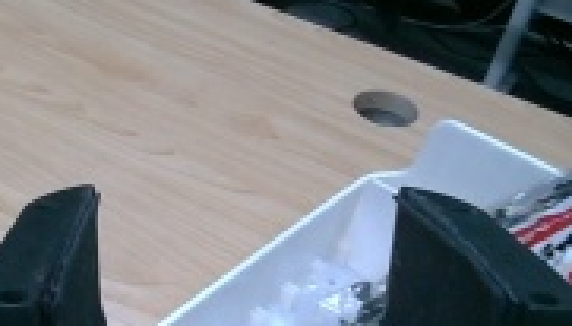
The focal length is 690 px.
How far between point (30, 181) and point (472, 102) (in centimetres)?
34.3

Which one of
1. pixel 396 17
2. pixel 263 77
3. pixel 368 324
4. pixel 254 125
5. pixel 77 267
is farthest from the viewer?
pixel 396 17

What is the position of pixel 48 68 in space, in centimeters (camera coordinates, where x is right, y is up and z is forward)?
(-18.5, 7.4, 52.1)

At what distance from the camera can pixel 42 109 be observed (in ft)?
1.568

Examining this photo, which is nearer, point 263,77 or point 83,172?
point 83,172

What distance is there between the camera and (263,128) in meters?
0.498

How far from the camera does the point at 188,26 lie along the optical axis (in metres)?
0.604

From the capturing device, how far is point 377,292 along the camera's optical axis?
13.05 inches

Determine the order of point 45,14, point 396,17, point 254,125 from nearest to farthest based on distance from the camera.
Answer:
point 254,125
point 45,14
point 396,17

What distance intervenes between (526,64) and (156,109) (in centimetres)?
169.5

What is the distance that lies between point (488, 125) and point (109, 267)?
314 mm

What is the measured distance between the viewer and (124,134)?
1.540 ft

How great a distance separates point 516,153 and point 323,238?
0.102 metres

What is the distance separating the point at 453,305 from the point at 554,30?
2090mm

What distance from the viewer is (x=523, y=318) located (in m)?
0.076

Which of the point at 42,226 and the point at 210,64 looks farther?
the point at 210,64

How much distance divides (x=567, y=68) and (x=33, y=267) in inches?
83.47

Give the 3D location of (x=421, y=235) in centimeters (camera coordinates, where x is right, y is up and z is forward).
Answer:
(1.8, -1.0, 9.7)

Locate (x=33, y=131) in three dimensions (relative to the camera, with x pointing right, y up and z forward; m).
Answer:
(-0.174, 0.022, 0.457)

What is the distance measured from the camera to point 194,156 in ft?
1.514

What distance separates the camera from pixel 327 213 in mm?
362

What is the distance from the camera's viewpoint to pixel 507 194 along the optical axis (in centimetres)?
35.5

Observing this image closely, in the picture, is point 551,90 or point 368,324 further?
point 551,90
